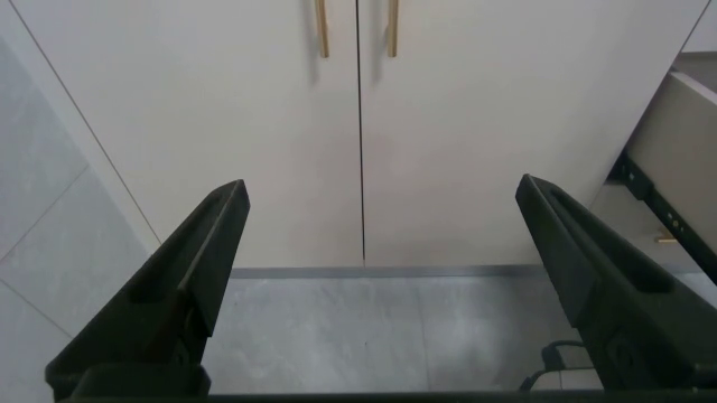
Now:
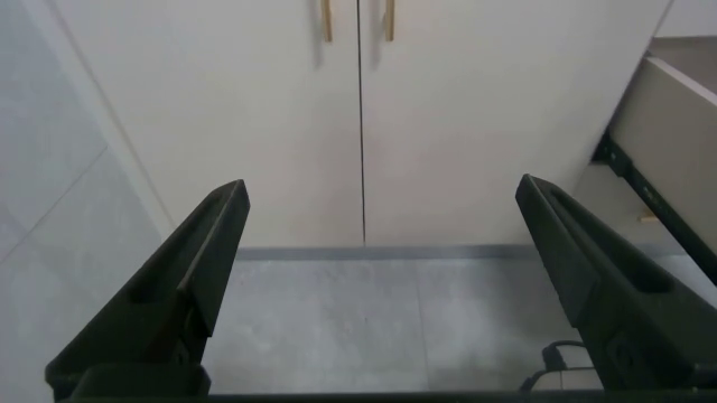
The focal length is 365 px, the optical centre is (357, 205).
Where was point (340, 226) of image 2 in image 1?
[338, 246]
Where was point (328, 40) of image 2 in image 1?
[325, 56]
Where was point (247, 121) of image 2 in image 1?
[237, 139]
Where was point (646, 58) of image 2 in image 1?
[671, 74]
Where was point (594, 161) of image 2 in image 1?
[610, 180]
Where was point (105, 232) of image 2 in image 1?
[87, 257]
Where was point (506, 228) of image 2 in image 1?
[513, 247]
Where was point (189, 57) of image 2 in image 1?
[174, 73]
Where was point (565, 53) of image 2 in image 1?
[583, 68]
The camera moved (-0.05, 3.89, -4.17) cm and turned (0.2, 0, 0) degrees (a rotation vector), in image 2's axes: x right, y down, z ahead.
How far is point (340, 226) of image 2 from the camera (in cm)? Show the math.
Same point in image 1: (338, 246)
Lens distortion: small
Corrected for the turn = (338, 246) rotated by (-0.2, 0, 0) degrees = (338, 247)
Parallax in y = 247 - 226 = 21 px
Pixels from centre = 247 - 205 = 42 px
Depth = (focal length · move down - pixels from centre · move ahead) / parallax = (365 · 3.89 - 42 · (-4.17)) / 21 = (1419.85 - (-175.14)) / 21 = 1594.99 / 21 = 76.0 cm
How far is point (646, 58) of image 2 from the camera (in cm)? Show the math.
Same point in image 1: (671, 74)
Lens distortion: small
Corrected for the turn = (671, 74) rotated by (-0.2, 0, 0) degrees = (671, 75)
Parallax in x = 671 - 646 = 25 px
Pixels from centre = 671 - 357 = 314 px
Depth = (focal length · move right - pixels from centre · move ahead) / parallax = (365 · (-0.05) - 314 · (-4.17)) / 25 = (-18.25 - (-1309.38)) / 25 = 1291.13 / 25 = 51.6 cm
